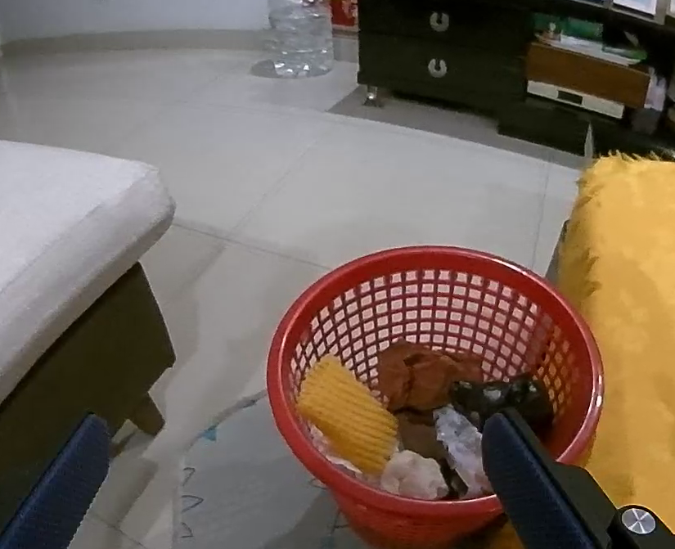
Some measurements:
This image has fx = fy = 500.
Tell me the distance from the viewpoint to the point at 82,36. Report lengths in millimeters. 2367 millimeters
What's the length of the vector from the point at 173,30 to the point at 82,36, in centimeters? 69.4 centimeters
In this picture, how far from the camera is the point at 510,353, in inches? 14.7 inches
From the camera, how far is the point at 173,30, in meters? 2.157 meters
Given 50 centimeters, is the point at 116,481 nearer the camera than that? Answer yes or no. no
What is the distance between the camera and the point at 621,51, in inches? 45.7 inches
